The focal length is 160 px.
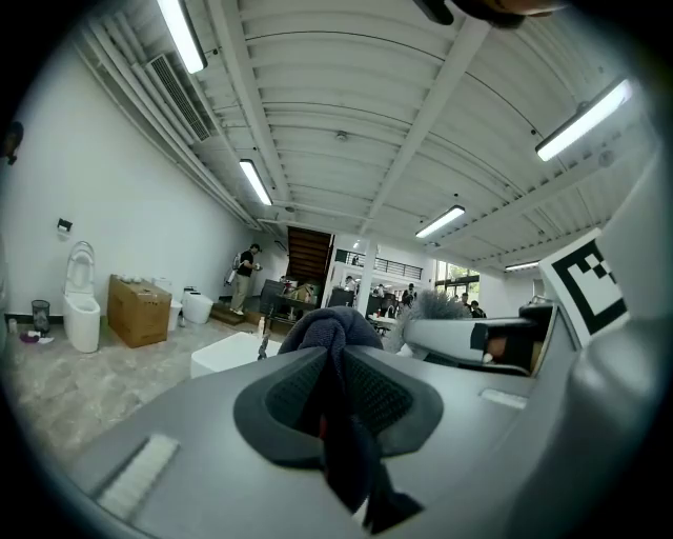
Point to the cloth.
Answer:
(332, 342)

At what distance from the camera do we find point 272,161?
190.7 centimetres

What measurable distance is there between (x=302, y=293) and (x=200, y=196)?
2858 mm

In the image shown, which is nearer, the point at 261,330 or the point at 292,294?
the point at 261,330

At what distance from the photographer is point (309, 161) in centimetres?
202.1

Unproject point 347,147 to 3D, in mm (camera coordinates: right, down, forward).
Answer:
(138, -1487, 1685)

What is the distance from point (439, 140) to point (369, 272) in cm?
294.6

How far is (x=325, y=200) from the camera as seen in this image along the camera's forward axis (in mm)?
2995

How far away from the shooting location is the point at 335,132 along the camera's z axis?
148.3cm

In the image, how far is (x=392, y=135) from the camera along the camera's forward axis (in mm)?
1374

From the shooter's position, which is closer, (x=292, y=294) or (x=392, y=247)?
(x=292, y=294)

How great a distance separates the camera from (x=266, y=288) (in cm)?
347.1

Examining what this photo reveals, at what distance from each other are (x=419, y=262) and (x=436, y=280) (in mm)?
890

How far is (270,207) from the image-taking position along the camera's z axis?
135.73 inches

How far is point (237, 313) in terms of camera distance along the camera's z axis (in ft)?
10.236

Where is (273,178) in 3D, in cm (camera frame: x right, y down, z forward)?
(-101.1, -145.6, 227.7)

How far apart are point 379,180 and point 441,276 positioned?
3.958 m
